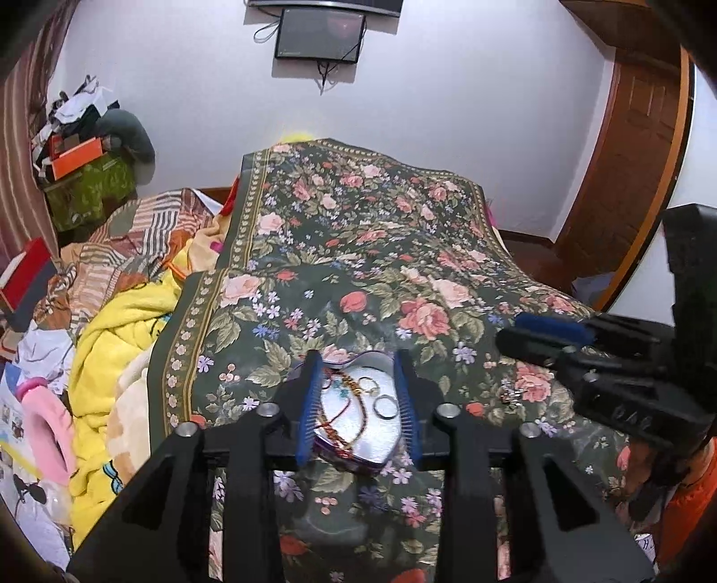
Range to the point at 302,229?
[a] 20 inches
[b] 14 inches
Answer: [a] 20 inches
Range to the point at 244,219?
[a] 19 inches
[b] 12 inches
Answer: [a] 19 inches
Range to the point at 271,338?
[a] 10 inches
[b] 14 inches
Answer: [a] 10 inches
